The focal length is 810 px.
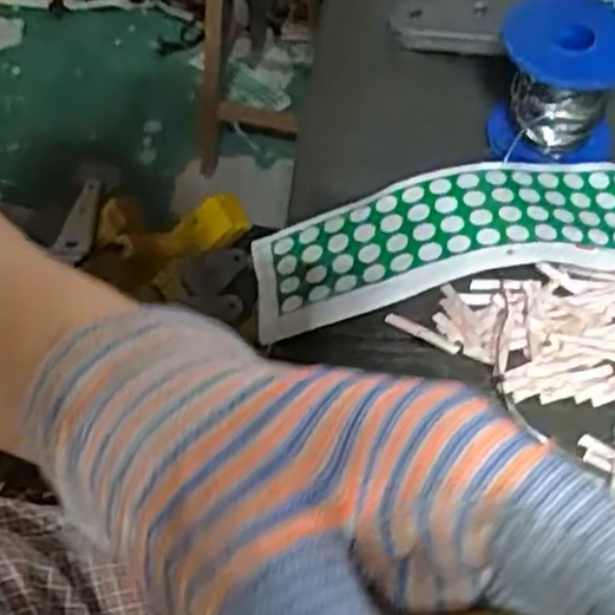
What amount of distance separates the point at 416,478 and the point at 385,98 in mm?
329

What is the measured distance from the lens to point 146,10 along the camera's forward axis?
1809mm

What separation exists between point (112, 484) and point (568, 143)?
1.055ft

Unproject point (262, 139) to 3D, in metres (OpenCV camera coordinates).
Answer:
(-0.066, -0.285, 1.534)

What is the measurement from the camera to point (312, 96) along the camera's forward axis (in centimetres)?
46.0

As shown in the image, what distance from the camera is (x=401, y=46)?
1.568 ft

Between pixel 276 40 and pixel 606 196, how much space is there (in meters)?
1.506

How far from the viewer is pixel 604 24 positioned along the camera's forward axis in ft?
1.244

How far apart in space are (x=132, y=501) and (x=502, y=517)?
0.219ft

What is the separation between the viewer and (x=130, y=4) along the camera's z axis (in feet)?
5.860

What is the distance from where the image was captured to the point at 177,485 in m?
0.142

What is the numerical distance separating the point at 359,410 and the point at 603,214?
26.8 cm

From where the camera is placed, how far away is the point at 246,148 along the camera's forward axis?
1555 millimetres

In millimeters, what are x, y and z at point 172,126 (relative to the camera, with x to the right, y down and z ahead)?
(-221, -304, 1560)

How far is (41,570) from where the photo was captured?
1.284ft

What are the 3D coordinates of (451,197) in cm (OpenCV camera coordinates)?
(6.7, -4.8, 37.2)

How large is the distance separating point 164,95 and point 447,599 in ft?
5.106

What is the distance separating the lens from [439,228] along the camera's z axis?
0.359 meters
